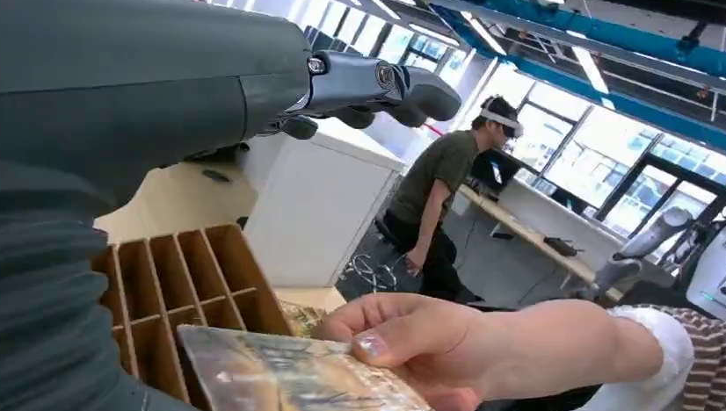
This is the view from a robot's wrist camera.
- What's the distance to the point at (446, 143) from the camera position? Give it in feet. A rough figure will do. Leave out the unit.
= 6
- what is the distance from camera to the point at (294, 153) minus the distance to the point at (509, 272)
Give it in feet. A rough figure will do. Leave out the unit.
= -6
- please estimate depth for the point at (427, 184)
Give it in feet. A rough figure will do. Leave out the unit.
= 6
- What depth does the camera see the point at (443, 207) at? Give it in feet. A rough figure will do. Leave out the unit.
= 6
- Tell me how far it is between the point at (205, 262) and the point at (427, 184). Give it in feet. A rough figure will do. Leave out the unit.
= 5
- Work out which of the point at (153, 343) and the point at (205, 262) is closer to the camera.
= point at (153, 343)
